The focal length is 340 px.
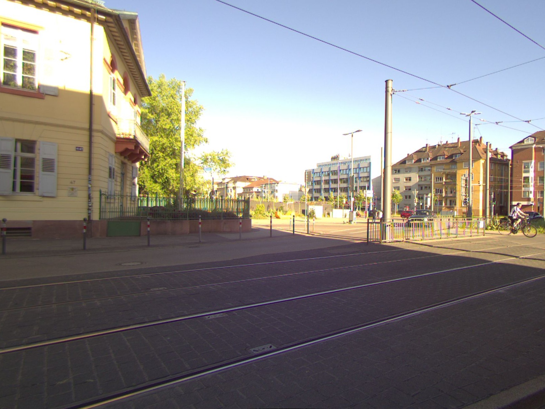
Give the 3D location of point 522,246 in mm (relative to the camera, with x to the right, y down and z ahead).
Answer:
(8951, 1453, 11577)

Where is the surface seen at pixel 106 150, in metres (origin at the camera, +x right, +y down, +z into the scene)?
(-7.53, -2.33, 15.65)

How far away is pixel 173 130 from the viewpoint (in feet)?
171

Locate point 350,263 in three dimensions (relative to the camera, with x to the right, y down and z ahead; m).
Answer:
(1.91, 1.40, 8.12)

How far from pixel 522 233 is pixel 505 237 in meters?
3.29

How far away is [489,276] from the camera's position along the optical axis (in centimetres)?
670

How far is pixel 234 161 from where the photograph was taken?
61.9m

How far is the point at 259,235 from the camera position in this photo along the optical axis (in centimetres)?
1561

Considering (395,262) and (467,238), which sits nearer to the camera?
(395,262)

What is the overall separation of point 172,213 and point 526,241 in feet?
51.7

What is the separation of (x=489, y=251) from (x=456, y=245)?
1556 millimetres

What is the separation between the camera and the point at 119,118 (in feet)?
55.4

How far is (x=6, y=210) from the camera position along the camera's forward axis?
12.9 m

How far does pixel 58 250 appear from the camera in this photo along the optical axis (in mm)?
10459

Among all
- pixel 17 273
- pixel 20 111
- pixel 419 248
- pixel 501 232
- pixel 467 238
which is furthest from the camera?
pixel 501 232

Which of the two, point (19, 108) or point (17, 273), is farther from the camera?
point (19, 108)

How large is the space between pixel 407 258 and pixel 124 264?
720 centimetres

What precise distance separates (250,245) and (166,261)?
3.99 meters

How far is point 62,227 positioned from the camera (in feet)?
45.0

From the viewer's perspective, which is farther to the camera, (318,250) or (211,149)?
(211,149)

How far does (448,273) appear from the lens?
6935 mm

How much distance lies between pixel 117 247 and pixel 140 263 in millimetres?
3857

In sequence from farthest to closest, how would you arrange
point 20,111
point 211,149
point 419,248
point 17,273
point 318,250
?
point 211,149, point 20,111, point 419,248, point 318,250, point 17,273
